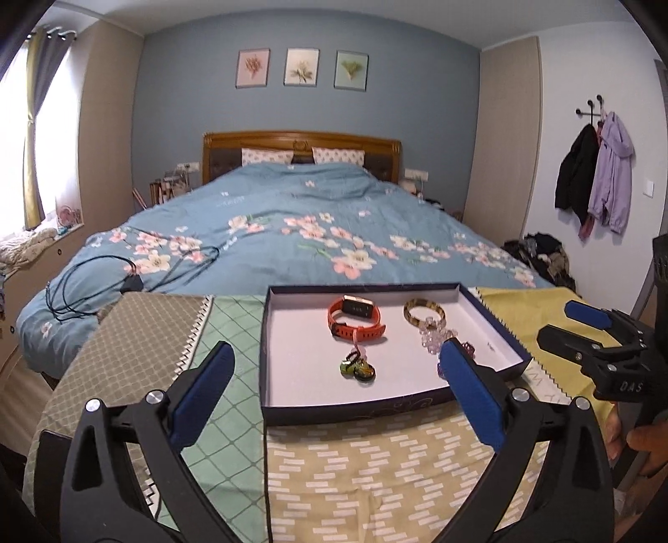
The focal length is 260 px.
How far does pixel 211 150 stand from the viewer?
6.367ft

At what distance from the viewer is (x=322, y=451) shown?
0.553 ft

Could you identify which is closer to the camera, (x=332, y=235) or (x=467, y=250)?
(x=332, y=235)

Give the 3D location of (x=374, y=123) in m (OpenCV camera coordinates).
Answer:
(0.349, -1.346, 2.083)

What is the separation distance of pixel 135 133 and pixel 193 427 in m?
3.036

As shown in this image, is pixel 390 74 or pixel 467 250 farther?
pixel 390 74

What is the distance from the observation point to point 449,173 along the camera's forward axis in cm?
235.8

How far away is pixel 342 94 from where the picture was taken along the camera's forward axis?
1.933m

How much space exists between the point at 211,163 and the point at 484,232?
8.692ft

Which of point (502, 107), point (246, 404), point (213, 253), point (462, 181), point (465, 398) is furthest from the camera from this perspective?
point (462, 181)

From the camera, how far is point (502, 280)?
668 millimetres

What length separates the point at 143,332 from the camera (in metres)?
0.250

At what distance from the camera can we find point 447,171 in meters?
2.344

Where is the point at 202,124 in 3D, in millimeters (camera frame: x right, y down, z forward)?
(-1255, -1352, 1890)

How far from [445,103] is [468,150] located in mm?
555

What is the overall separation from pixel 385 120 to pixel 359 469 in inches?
98.37

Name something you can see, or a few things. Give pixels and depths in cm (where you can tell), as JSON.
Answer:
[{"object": "tortoiseshell bangle", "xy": [423, 312]}, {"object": "shallow dark-rimmed tray", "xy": [346, 412], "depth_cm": 18.6}, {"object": "orange smartwatch", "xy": [354, 320]}, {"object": "patchwork cloth", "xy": [375, 472], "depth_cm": 15.2}, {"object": "blue floral duvet", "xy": [292, 222], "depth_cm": 79.9}, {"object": "clear bead bracelet", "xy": [433, 336]}]

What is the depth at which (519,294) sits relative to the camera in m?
0.411
